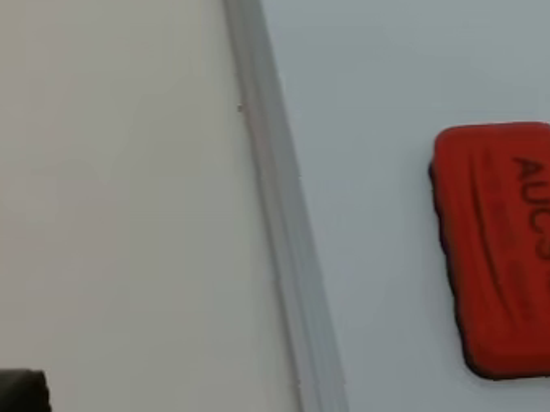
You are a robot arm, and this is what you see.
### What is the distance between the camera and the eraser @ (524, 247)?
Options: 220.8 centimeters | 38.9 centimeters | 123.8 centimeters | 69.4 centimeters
38.9 centimeters

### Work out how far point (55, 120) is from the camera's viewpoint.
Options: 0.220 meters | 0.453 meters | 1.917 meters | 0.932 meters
0.453 meters

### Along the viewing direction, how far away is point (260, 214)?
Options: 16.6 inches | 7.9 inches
16.6 inches

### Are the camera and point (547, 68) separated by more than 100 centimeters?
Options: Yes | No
No

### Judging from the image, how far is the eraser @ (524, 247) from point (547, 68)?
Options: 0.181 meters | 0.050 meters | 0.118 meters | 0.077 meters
0.118 meters

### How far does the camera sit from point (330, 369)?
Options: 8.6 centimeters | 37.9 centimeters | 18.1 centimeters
37.9 centimeters

